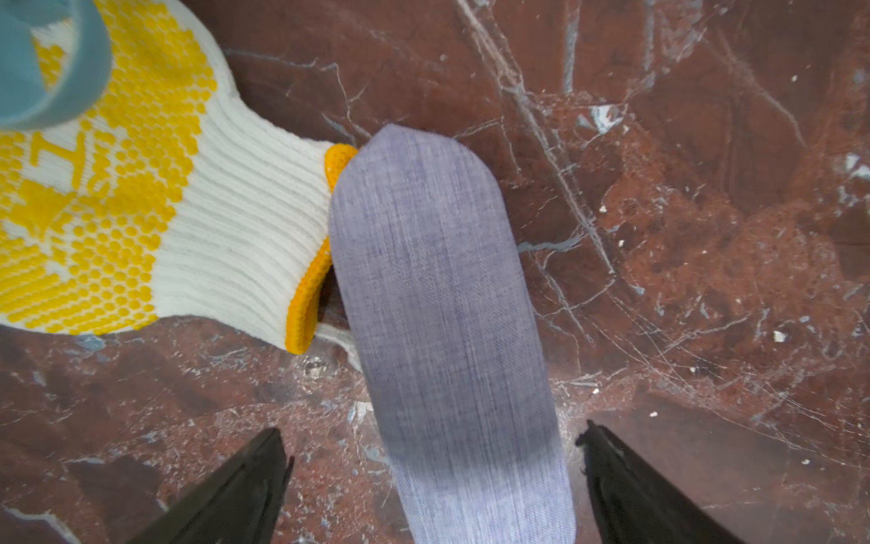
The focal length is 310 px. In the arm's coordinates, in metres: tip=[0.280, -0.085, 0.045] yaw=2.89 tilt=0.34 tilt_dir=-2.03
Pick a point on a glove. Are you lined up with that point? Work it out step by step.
Glove: pixel (142, 212)
Where the gripper would land: (428, 383)
Offset right in the image ≈ -0.100 m
Offset up in the image ≈ 0.067 m
Image right, in the arm's axes = (cos(yaw), sin(yaw)) = (cos(2.89), sin(2.89)) = (-0.969, 0.249)
Image up, in the arm's axes = (-sin(yaw), cos(yaw)) = (-0.249, -0.969)
Move = offset right × image right + offset up × image up = -0.100 × (-0.969, 0.249) + 0.067 × (-0.249, -0.969) = (0.080, -0.090) m
New position = tip + move = (0.280, -0.085) + (0.080, -0.090) = (0.360, -0.175) m
Length of the move = √(0.080² + (-0.090)²) = 0.120 m
Lined up (within 0.02 m)? 0.120 ≥ 0.02, so no
